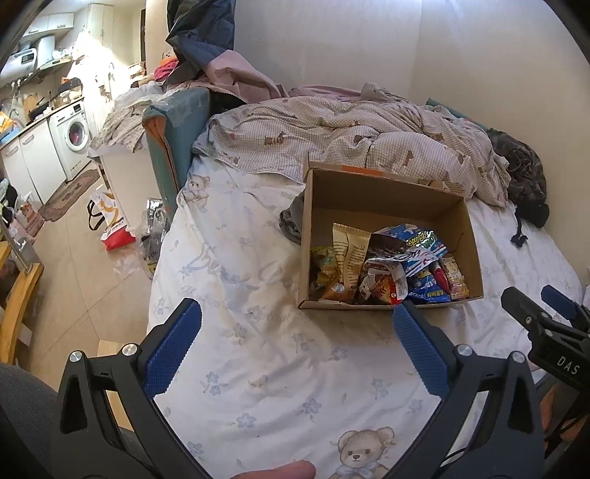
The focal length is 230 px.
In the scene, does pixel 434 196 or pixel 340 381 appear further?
pixel 434 196

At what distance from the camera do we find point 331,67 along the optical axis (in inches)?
51.04

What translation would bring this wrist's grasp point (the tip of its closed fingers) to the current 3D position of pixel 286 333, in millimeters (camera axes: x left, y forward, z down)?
(13, 156, 96)

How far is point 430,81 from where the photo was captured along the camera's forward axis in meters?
1.218

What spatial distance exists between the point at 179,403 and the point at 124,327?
2.449 ft

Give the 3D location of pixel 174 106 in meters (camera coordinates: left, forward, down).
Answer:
(0.285, 0.415, -0.305)

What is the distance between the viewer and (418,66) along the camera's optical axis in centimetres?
124.5

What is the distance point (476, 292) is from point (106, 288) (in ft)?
4.181

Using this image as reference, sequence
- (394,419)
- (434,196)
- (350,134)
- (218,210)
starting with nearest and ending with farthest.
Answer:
1. (394,419)
2. (434,196)
3. (218,210)
4. (350,134)

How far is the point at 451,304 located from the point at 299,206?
0.296 meters

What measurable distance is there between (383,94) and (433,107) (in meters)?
0.314

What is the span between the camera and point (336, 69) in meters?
1.307

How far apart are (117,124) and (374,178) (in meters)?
0.824

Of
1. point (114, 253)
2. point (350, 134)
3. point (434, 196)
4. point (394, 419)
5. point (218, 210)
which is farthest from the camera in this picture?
point (114, 253)

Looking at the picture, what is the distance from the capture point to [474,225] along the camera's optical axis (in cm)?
49.4

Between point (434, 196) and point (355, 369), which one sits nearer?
point (355, 369)

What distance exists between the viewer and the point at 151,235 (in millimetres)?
746

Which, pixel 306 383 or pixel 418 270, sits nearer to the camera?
pixel 306 383

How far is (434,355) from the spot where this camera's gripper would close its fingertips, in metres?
0.084

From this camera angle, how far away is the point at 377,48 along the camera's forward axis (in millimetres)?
1186

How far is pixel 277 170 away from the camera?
58.2cm

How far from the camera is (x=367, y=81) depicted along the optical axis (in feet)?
4.508

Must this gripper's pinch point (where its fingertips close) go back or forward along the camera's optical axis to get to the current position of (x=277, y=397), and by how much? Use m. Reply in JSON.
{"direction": "forward", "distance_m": 0.091}

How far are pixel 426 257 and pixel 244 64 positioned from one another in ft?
3.333

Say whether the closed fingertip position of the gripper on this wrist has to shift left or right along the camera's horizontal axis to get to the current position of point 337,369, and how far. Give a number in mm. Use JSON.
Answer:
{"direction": "right", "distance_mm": 53}

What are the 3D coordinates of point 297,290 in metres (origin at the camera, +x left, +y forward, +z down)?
(-0.001, 0.339, 0.083)

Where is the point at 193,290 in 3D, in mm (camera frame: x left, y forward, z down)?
(160, 320, 85)
